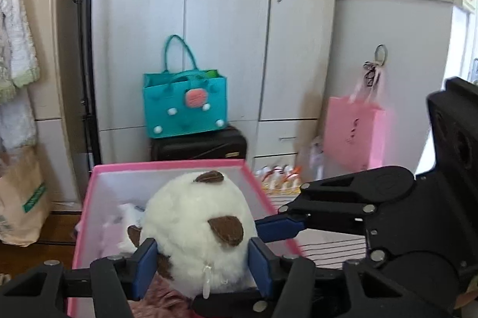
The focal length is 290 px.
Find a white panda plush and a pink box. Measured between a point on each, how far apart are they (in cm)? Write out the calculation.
White panda plush: pixel (198, 219), depth ≈ 14.3 cm
Pink box: pixel (134, 182), depth ≈ 36.3 cm
Offset in the image plane ≈ 8.6 cm
Depth offset = 36.3 - 14.3 = 22.0 cm
Distance = √(offset in the image plane² + depth offset²) = √(8.6² + 22.0²) = 23.6 cm
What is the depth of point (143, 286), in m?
0.113
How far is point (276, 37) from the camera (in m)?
1.041
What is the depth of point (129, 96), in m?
1.024
